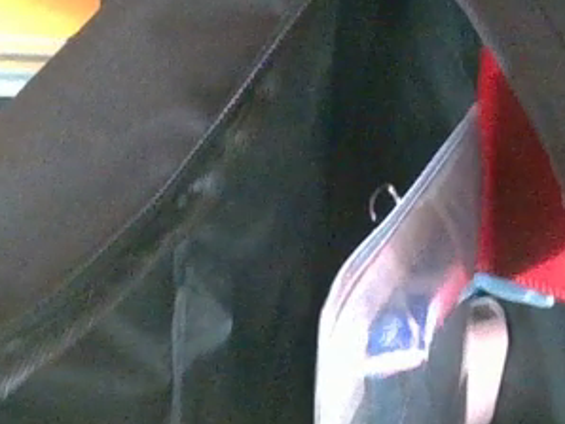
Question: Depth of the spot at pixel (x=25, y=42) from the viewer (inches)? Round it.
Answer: ~29 inches.

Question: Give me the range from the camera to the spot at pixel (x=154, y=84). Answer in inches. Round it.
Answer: ~8 inches.

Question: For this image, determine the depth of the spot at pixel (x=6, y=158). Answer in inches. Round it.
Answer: ~8 inches.

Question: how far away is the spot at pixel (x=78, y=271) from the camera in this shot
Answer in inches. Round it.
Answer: ~7 inches.

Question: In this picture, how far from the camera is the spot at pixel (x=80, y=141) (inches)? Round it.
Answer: ~8 inches.

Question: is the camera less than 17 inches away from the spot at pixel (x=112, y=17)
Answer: Yes.

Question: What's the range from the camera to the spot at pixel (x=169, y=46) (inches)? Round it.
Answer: ~8 inches.

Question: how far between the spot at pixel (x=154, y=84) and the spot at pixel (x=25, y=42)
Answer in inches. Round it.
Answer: ~24 inches.

